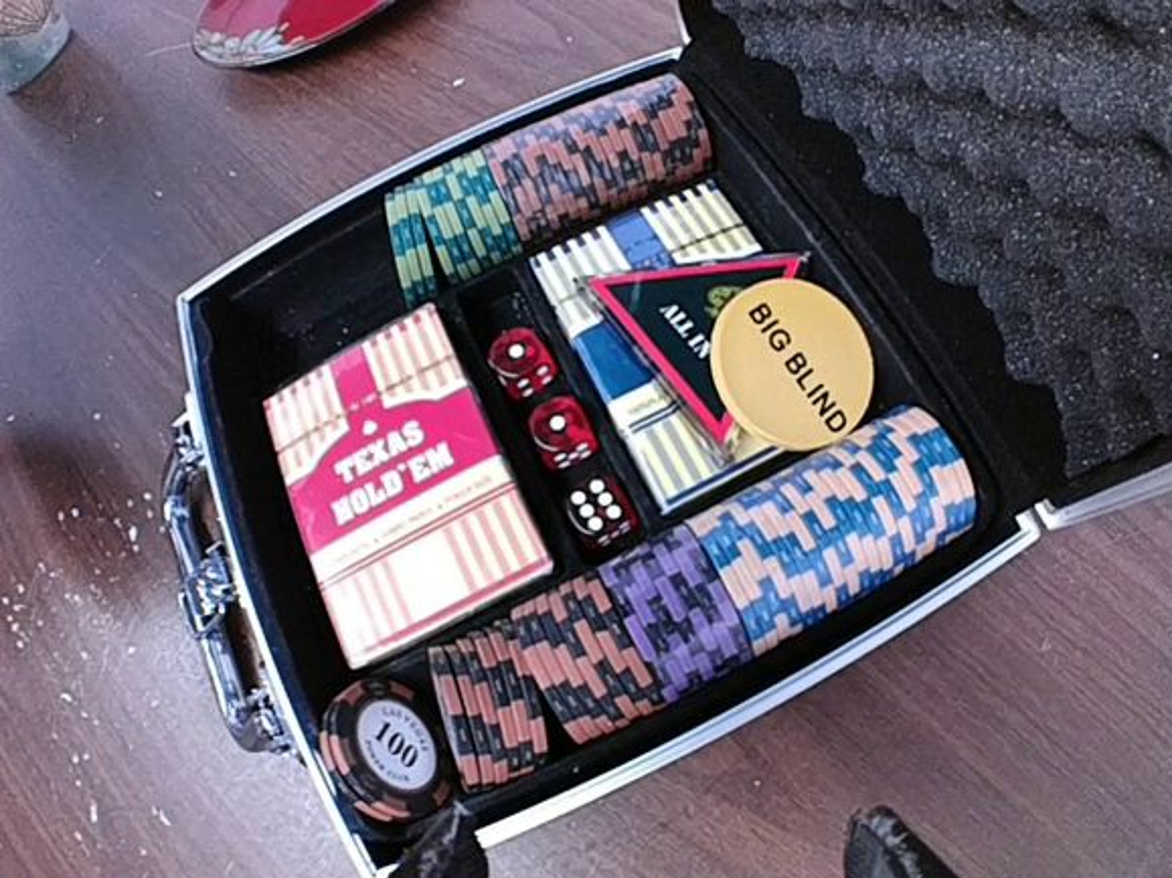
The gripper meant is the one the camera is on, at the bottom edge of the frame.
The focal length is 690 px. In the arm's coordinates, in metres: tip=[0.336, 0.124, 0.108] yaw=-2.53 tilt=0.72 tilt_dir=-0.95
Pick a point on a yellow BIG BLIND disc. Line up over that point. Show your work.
Yellow BIG BLIND disc: at (790, 344)
Spot straight below the gripper: (672, 774)
Error right in the picture: about 0.033 m
Error up in the picture: about 0.111 m
Picture right, in the arm's axes = (cos(yaw), sin(yaw)) = (cos(-2.53), sin(-2.53)) = (-0.819, -0.574)
Picture up, in the arm's axes = (-sin(yaw), cos(yaw)) = (0.574, -0.819)
Move = error right * picture right + error up * picture up = 0.033 * (-0.819, -0.574) + 0.111 * (0.574, -0.819) = (0.037, -0.110) m
New position = tip + move = (0.336, 0.124) + (0.037, -0.110) = (0.373, 0.014) m
Distance to move = sqrt(0.037^2 + (-0.110)^2) = 0.116 m
Lined up before the move (within 0.02 m)? 0.116 >= 0.02, so no
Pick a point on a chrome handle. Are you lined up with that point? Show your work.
Chrome handle: at (209, 591)
Spot straight below the gripper: (672, 774)
Error right in the picture: about -0.140 m
Error up in the picture: about 0.047 m
Picture right, in the arm's axes = (cos(yaw), sin(yaw)) = (cos(-2.53), sin(-2.53)) = (-0.819, -0.574)
Picture up, in the arm's axes = (-sin(yaw), cos(yaw)) = (0.574, -0.819)
Move = error right * picture right + error up * picture up = -0.140 * (-0.819, -0.574) + 0.047 * (0.574, -0.819) = (0.142, 0.042) m
New position = tip + move = (0.336, 0.124) + (0.142, 0.042) = (0.478, 0.166) m
Distance to move = sqrt(0.142^2 + 0.042^2) = 0.148 m
Lined up (within 0.02 m)? 0.148 >= 0.02, so no
